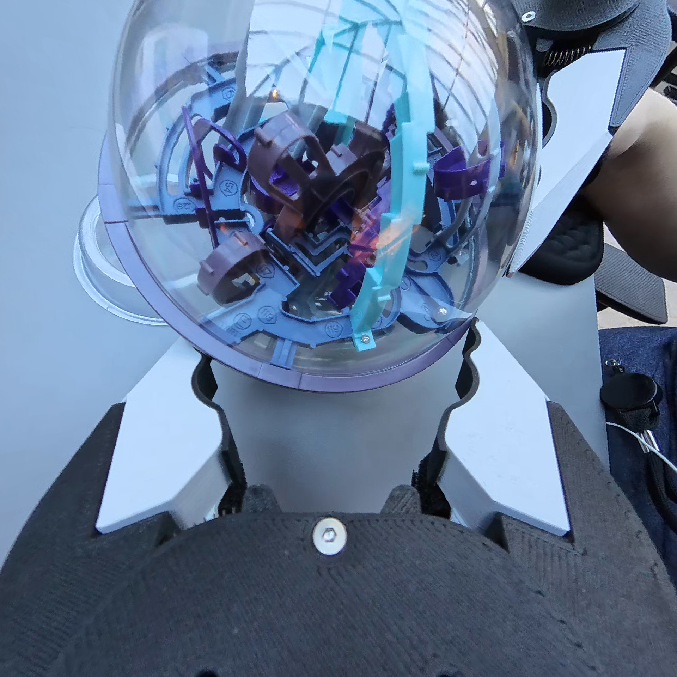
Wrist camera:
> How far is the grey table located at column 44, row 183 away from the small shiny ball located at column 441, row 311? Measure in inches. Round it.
Around 10 inches, point to point.
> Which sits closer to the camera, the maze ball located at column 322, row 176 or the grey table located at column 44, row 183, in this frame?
I'd say the maze ball.
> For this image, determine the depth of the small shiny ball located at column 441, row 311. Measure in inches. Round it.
Somewhere near 4 inches.
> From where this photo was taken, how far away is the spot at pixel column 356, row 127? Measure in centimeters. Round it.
Estimated at 8 centimeters.
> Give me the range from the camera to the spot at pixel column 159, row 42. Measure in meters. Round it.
Somewhere near 0.08 meters.
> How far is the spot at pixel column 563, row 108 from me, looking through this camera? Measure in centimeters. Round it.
That's 12 centimeters.
